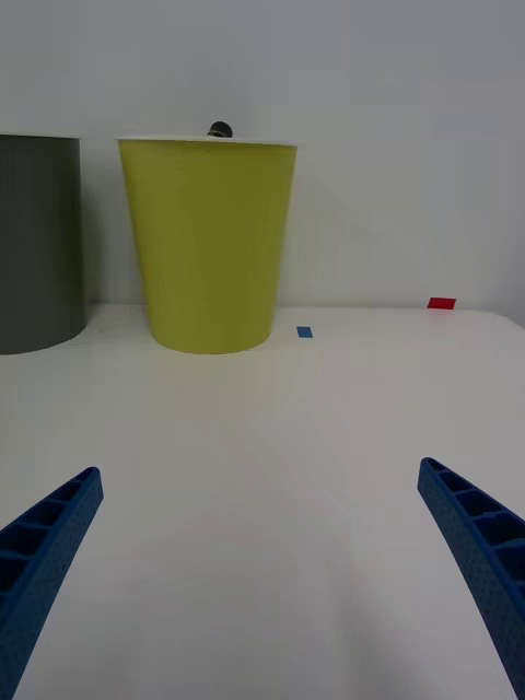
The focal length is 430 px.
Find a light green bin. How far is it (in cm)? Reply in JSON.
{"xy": [207, 246], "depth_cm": 44.4}
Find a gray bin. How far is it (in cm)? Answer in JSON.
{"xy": [37, 246], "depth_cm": 45.3}
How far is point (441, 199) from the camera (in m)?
0.621
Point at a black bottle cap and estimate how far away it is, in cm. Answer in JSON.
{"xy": [221, 129], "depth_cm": 53.7}
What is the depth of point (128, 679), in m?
0.194
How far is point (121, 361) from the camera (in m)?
0.480
